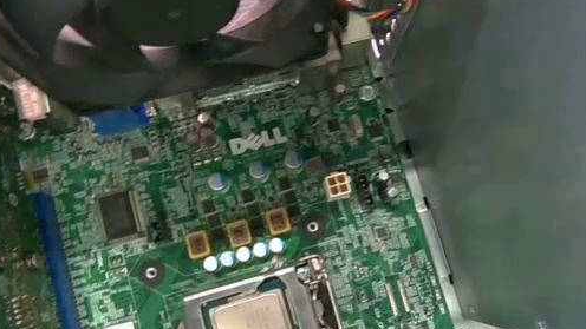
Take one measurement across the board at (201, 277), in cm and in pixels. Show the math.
Actual size ≈ 15.9 cm
Edge pixels: (77, 310), (419, 221)
Apparent size = √((419 − 77)² + (310 − 221)²) = 353 px
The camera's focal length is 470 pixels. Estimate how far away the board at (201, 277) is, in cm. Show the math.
Depth = focal length × actual size ÷ apparent size = 470 × 15.9 ÷ 353 = 21.2 cm
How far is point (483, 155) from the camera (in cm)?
16.0
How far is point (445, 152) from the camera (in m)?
0.19
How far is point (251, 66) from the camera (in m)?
0.17
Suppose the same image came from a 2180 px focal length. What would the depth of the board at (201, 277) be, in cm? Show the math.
Depth = focal length × actual size ÷ apparent size = 2180 × 15.9 ÷ 353 = 98.2 cm
